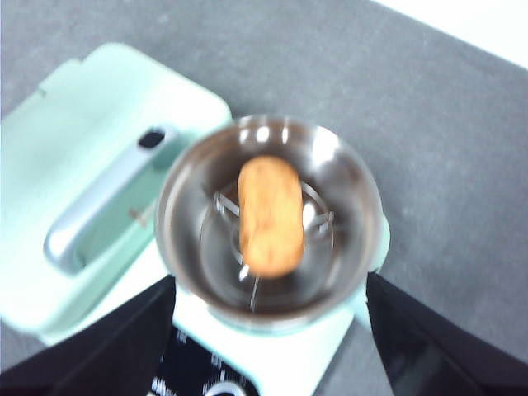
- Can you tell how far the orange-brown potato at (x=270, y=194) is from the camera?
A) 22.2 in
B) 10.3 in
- B)
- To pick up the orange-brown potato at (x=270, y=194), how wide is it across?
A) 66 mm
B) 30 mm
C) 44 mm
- C)
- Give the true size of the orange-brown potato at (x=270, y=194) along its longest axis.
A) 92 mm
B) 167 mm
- A)
